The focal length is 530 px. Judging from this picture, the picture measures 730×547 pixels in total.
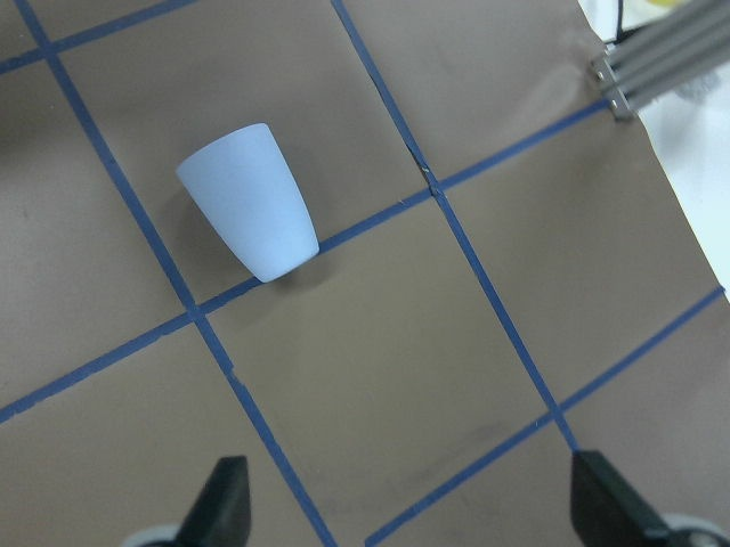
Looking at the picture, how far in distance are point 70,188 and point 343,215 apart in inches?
8.64

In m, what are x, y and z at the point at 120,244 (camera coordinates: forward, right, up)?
(0.420, -0.195, 0.025)

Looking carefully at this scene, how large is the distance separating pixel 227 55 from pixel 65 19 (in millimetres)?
128

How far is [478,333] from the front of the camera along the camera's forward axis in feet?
1.609

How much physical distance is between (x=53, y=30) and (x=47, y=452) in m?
0.331

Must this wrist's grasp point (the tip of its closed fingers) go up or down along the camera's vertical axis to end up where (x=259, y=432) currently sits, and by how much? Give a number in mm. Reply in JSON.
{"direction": "down", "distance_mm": 71}

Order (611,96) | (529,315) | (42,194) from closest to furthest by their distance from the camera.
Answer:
(42,194) → (529,315) → (611,96)

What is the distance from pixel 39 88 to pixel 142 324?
0.664 ft

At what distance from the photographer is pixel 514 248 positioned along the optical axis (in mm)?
507

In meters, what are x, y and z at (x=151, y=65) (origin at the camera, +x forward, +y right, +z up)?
(0.437, -0.178, 0.174)

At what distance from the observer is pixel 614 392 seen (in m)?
0.522

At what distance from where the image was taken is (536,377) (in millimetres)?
502

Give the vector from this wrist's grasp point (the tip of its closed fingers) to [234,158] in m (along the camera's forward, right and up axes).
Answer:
(0.211, -0.105, 0.140)

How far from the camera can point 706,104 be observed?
2.209ft

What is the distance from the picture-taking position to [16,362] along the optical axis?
0.396 metres

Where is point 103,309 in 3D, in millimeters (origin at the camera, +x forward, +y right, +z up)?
(413, -206, -26)

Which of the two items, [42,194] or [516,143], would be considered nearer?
[42,194]

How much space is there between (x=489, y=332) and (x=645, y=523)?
0.388 metres

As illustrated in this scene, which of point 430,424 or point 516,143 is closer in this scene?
point 430,424

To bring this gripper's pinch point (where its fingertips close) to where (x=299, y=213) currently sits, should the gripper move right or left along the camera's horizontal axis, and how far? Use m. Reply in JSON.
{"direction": "left", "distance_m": 0.063}

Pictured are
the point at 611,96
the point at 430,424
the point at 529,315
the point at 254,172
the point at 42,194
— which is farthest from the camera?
the point at 611,96

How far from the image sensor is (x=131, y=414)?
0.413 metres

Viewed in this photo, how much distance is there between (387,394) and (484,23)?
369mm

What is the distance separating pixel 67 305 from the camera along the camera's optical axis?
40.7 cm

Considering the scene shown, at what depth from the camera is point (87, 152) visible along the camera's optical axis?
16.53 inches

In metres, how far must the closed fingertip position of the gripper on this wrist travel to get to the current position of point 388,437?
0.313
